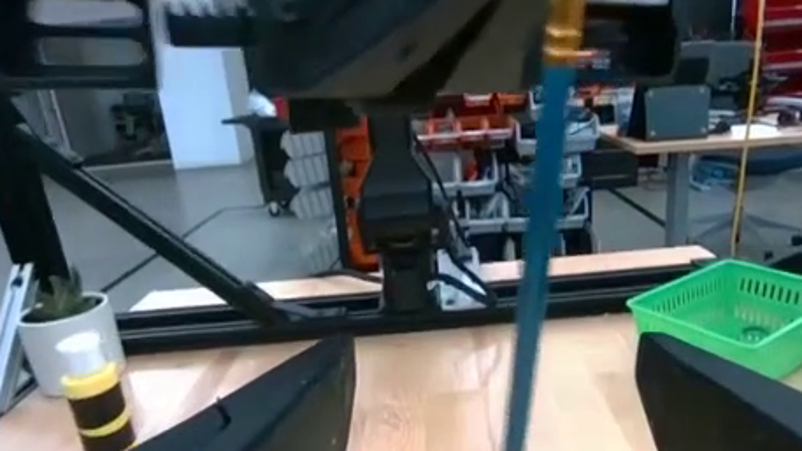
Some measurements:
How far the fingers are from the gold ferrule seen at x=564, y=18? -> ~60 mm
